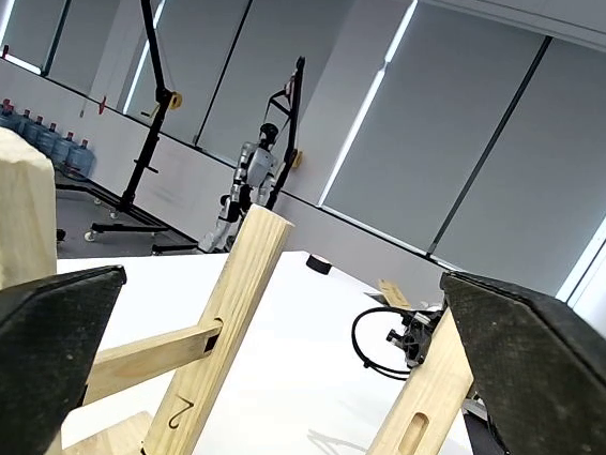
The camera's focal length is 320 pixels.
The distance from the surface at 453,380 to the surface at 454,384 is 0.003 m.
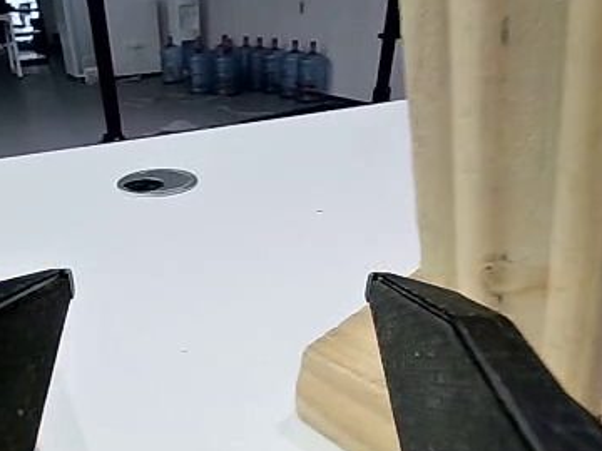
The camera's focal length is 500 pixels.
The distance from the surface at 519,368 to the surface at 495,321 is 0.010 m.
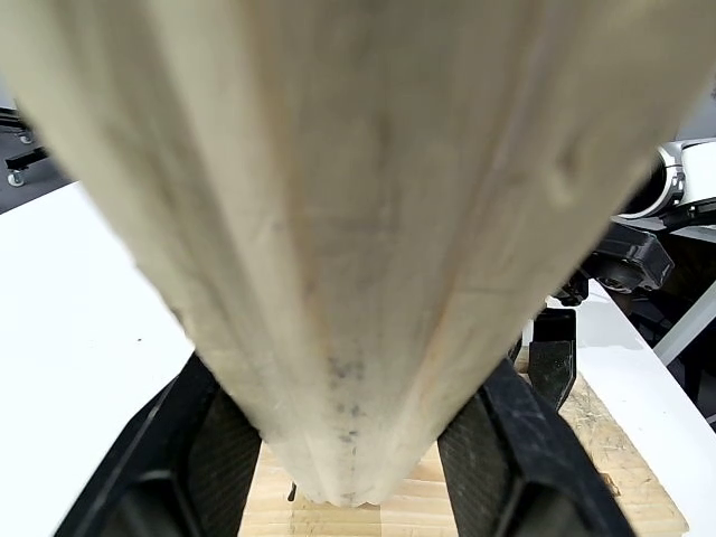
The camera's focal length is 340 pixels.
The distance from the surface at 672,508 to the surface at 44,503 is 0.358 m.
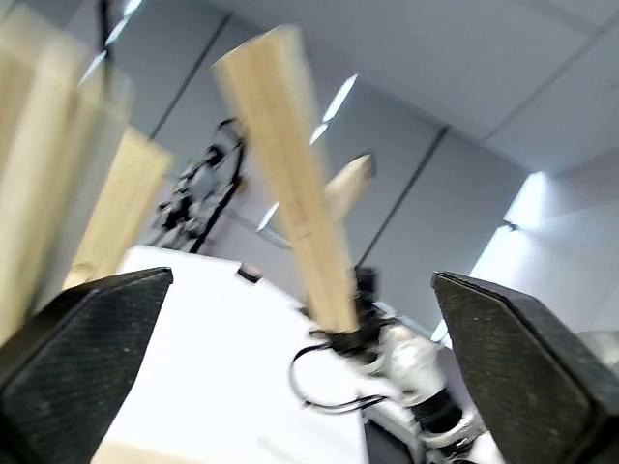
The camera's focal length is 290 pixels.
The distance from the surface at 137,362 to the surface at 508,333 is 0.090 m.
